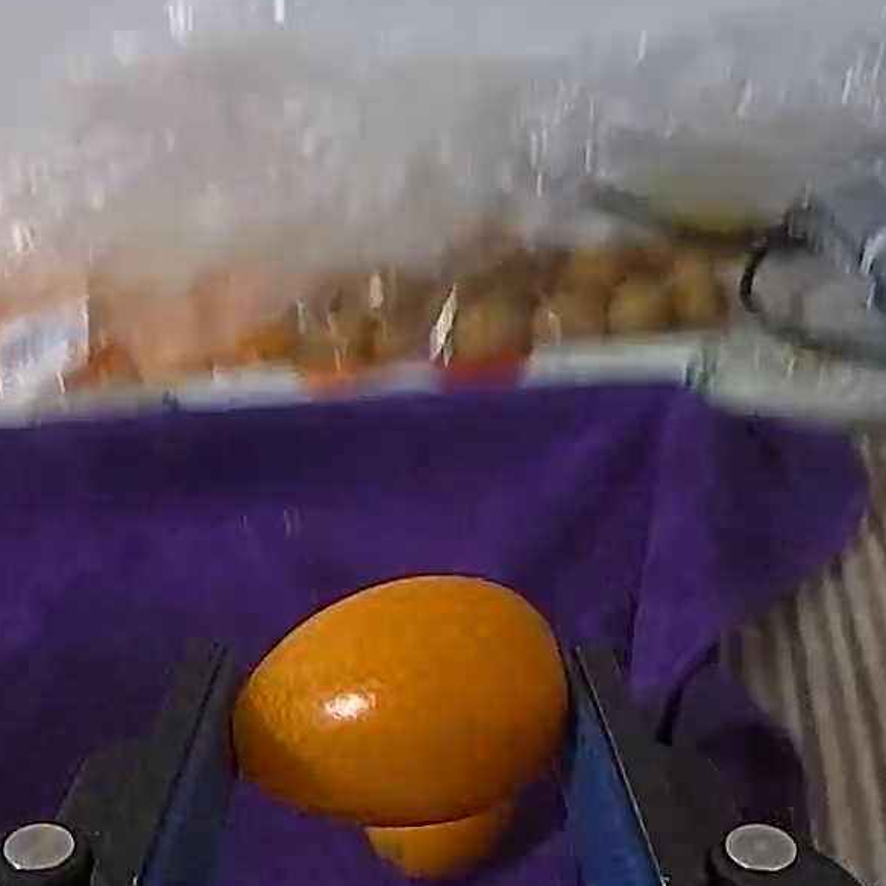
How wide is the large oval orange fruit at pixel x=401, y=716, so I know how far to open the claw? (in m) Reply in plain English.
The real-world width of the large oval orange fruit at pixel x=401, y=716 is close to 0.038 m.

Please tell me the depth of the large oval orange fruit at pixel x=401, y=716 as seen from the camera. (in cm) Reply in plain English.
The large oval orange fruit at pixel x=401, y=716 is at a depth of 9.6 cm.

